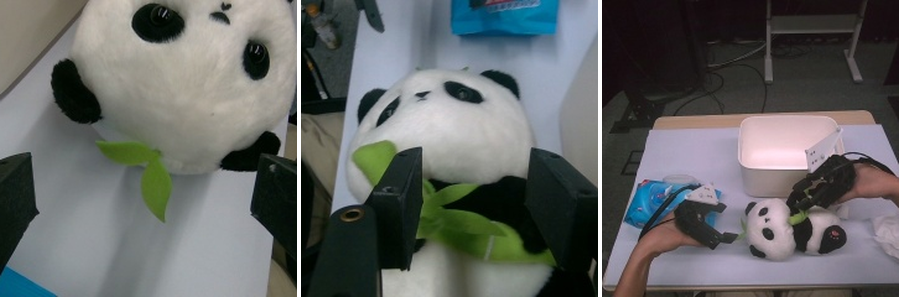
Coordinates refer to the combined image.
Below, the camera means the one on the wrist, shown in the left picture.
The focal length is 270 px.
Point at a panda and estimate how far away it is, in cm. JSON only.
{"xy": [186, 79], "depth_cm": 12.1}
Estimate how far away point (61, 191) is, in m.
0.183
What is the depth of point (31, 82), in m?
0.220
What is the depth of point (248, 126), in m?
0.136
